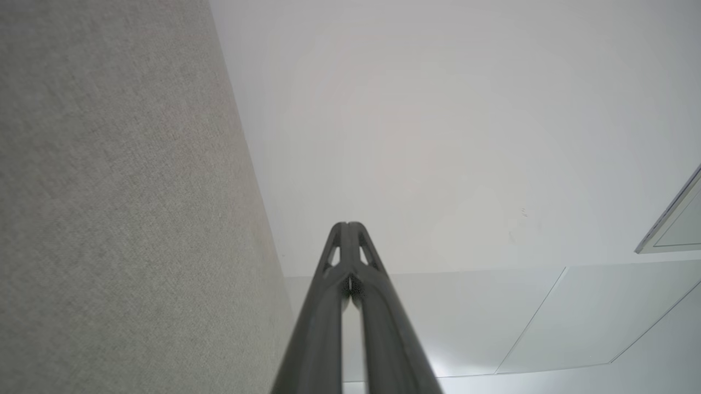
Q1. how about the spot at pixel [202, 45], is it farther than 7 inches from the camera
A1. Yes

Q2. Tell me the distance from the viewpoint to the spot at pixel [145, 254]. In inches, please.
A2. About 7.2 inches

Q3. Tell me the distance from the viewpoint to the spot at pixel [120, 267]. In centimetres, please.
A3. About 16.2 centimetres

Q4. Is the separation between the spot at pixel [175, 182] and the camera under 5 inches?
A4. No

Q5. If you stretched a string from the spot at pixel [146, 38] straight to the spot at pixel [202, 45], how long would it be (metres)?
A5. About 0.094 metres

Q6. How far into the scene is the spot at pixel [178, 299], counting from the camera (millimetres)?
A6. About 213 millimetres

